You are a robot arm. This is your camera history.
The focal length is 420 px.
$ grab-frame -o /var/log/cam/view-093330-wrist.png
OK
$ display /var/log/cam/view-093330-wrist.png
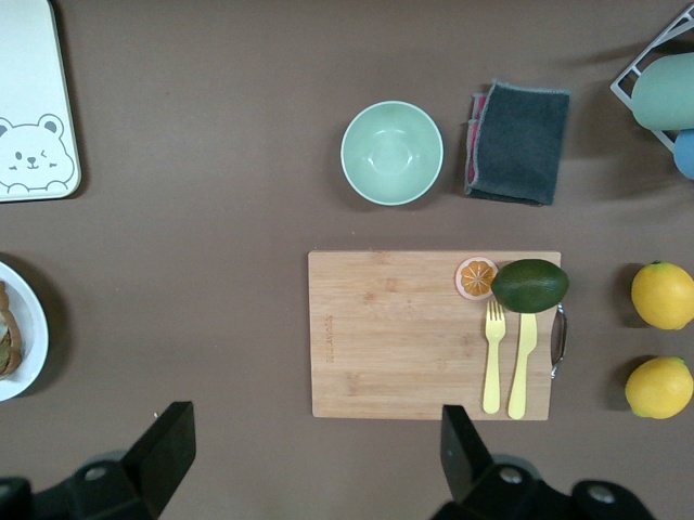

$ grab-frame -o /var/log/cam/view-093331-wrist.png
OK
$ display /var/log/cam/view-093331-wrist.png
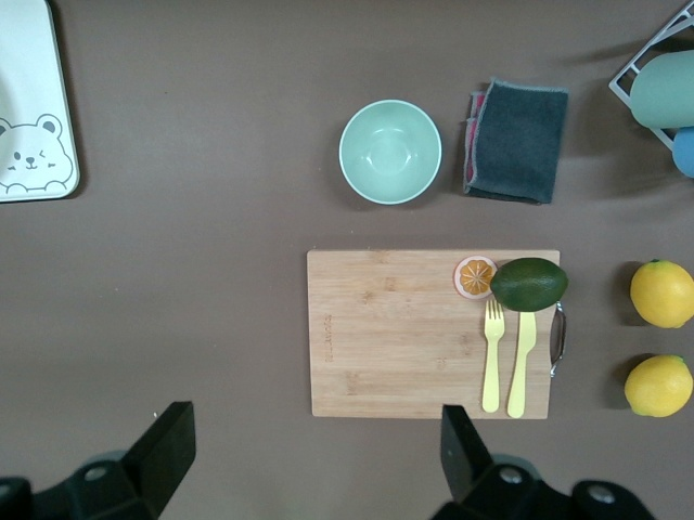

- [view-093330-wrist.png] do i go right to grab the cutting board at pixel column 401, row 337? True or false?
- true
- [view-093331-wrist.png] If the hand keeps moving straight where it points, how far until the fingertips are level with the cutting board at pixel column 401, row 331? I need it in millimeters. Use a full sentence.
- Along where the gripper points, the separation between its tips and the cutting board at pixel column 401, row 331 is 398 mm.
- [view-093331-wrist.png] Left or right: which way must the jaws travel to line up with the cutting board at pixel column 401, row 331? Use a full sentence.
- The side of the gripper that the cutting board at pixel column 401, row 331 is on is the right.
